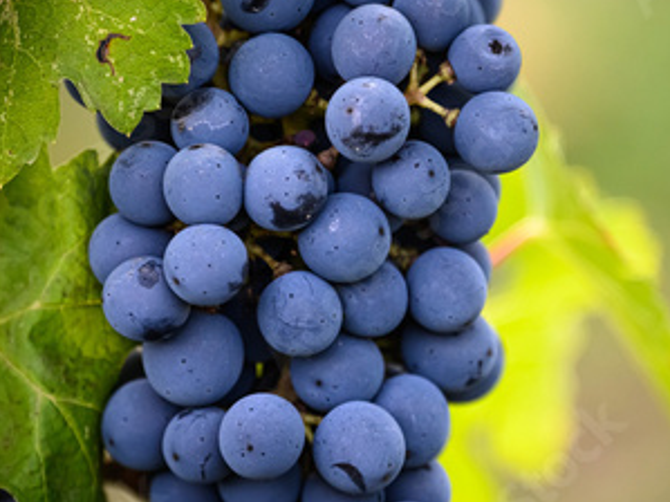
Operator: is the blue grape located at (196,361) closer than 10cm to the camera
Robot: No.
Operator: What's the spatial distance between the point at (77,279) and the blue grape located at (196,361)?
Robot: About 2.4cm.
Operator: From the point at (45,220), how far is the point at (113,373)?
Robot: Around 2.3cm.
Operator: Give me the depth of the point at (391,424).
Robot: 18.5cm, roughly.
